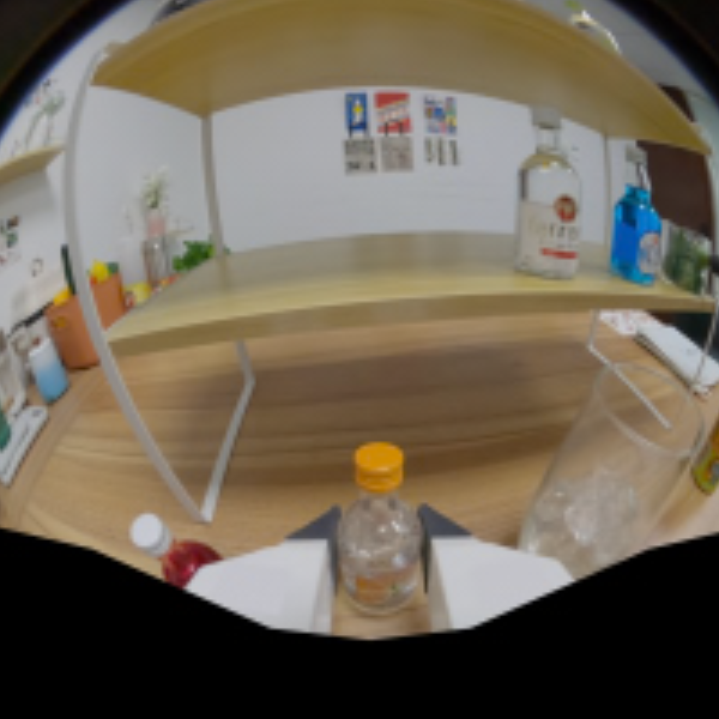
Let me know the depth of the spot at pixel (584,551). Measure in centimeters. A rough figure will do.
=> 9 centimeters
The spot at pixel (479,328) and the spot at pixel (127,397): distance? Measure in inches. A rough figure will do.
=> 18 inches
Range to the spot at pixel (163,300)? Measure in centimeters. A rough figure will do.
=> 17 centimeters
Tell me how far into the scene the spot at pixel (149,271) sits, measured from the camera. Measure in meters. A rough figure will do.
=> 0.49 meters
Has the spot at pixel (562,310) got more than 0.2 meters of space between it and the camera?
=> Nope
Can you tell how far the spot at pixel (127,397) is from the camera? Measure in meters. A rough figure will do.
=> 0.13 meters
